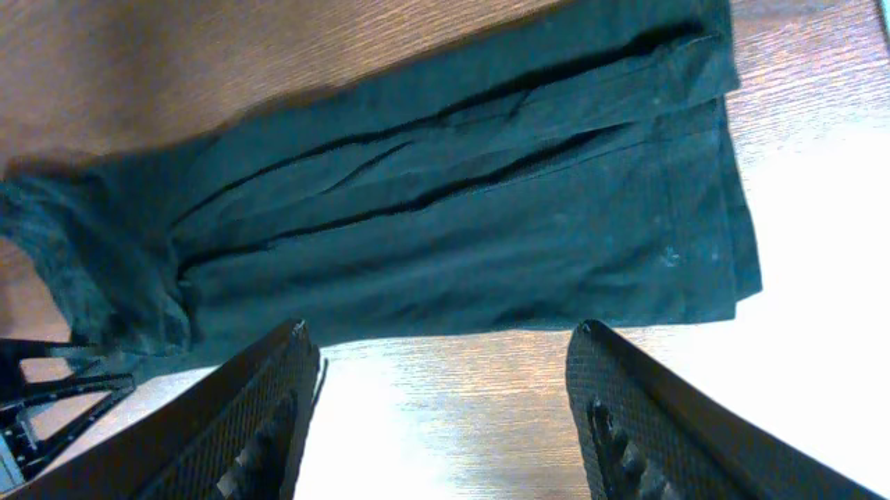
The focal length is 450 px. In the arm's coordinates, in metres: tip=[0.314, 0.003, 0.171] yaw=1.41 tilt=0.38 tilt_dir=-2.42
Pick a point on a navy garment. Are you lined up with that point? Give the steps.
Navy garment: pixel (498, 193)
Where the gripper would land: (533, 252)
Gap right in the image ≈ -0.022 m
Gap up in the image ≈ 0.034 m
Image right, in the arm's axes = (cos(yaw), sin(yaw)) = (cos(1.41), sin(1.41)) = (0.160, 0.987)
Image up, in the arm's axes = (-sin(yaw), cos(yaw)) = (-0.987, 0.160)
Move = gap right × image right + gap up × image up = -0.022 × (0.160, 0.987) + 0.034 × (-0.987, 0.160) = (-0.037, -0.016) m
New position = tip + move = (0.314, 0.003) + (-0.037, -0.016) = (0.277, -0.013) m
Length of the move = √((-0.037)² + (-0.016)²) = 0.040 m
Lined up (within 0.02 m)? 0.040 ≥ 0.02, so no
